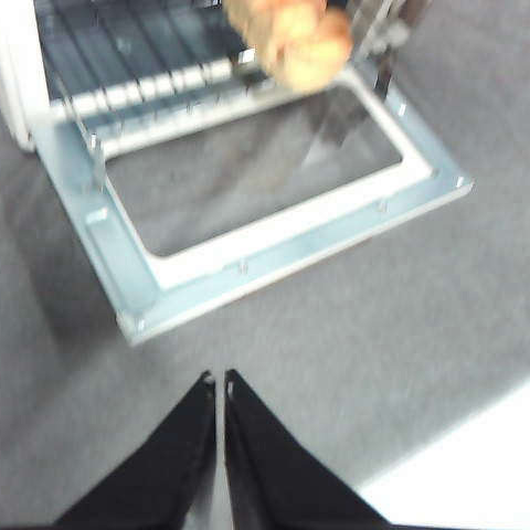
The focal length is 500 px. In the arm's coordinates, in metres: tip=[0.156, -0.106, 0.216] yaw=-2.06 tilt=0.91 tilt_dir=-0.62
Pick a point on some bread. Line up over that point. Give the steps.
Bread: at (296, 38)
Going straight down, the gripper lands at: (169, 478)
Gap right in the picture: about 0.060 m
Gap up in the picture: about 0.241 m
Picture right, in the arm's axes = (cos(yaw), sin(yaw)) = (cos(-2.06), sin(-2.06)) = (-0.470, -0.883)
Picture up, in the arm's axes = (-sin(yaw), cos(yaw)) = (0.883, -0.470)
Move = gap right * picture right + gap up * picture up = 0.060 * (-0.470, -0.883) + 0.241 * (0.883, -0.470) = (0.185, -0.166) m
Target = tip + move = (0.156, -0.106) + (0.185, -0.166) = (0.341, -0.272) m
Length of the move = sqrt(0.185^2 + (-0.166)^2) = 0.249 m
Lined up to begin with (within 0.02 m)? 0.249 >= 0.02, so no
